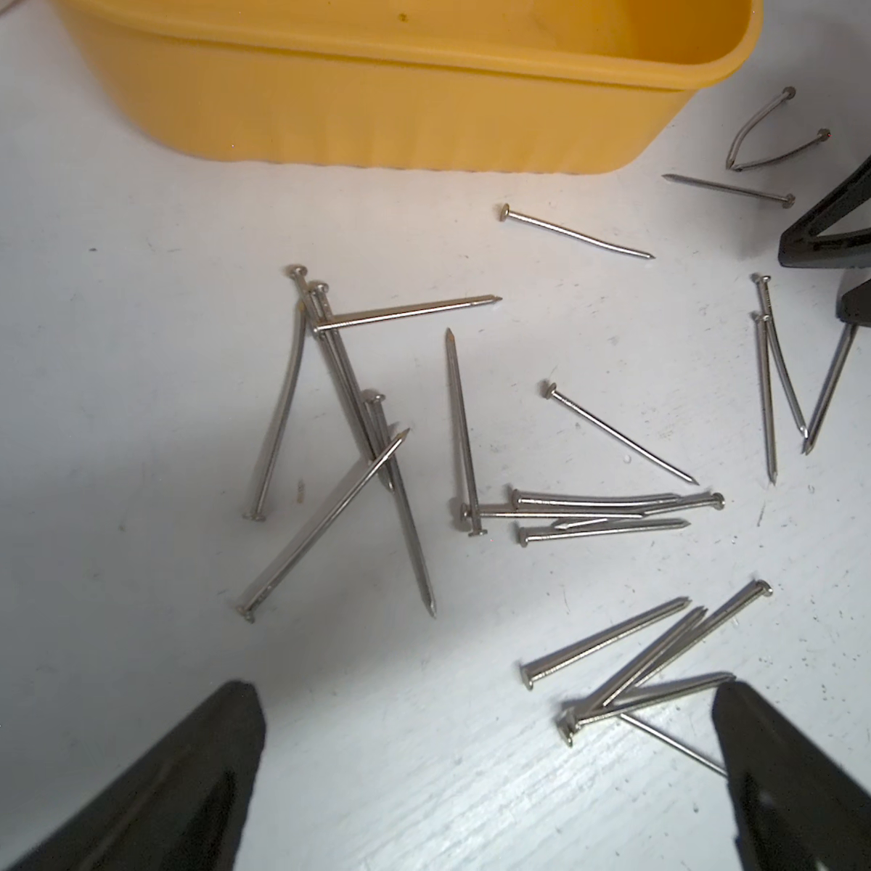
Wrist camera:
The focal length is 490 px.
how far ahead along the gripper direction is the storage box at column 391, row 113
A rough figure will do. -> 5 inches
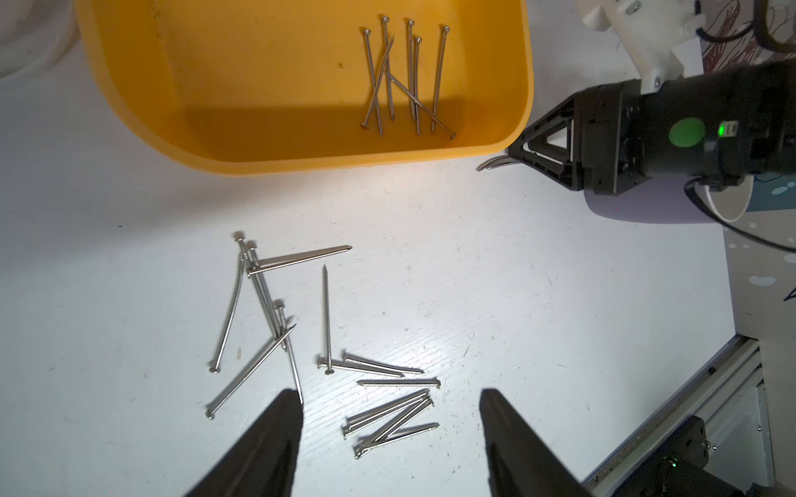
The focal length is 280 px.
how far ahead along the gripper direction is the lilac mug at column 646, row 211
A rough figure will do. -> 7 inches
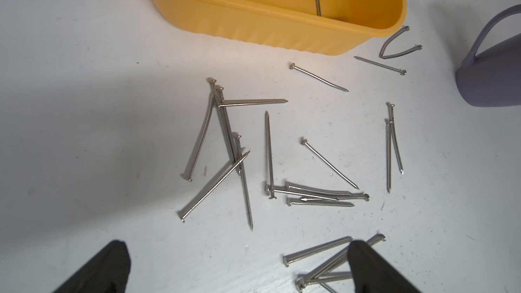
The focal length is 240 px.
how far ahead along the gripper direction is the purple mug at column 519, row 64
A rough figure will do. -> 8 inches
